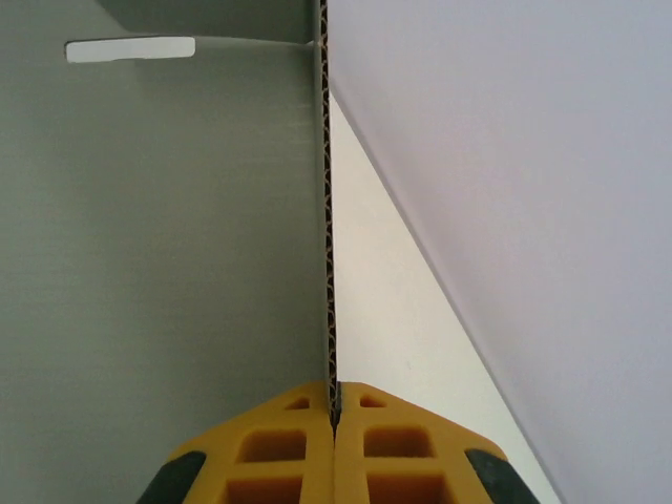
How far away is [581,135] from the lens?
14.50 inches

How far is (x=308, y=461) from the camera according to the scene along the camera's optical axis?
0.202 ft

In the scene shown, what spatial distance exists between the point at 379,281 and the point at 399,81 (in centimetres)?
22.6

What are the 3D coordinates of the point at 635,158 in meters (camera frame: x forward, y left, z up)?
(0.349, -0.256, 0.080)

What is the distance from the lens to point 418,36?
42.1 cm

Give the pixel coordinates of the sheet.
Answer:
(158, 231)

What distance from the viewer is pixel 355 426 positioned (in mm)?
71

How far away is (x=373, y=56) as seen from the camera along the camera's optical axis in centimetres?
45.4

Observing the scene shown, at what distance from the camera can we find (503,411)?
17.85 inches

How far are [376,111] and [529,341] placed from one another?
0.311 m

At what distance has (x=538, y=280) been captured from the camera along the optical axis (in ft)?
1.407

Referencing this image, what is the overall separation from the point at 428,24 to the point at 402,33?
29 millimetres

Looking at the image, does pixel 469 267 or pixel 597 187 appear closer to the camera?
pixel 597 187

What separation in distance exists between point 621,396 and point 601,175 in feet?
0.739

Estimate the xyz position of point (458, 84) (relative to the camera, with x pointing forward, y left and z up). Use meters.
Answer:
(0.416, -0.123, 0.170)

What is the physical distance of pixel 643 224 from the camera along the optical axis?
0.359 metres

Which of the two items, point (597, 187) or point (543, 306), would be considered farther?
point (543, 306)
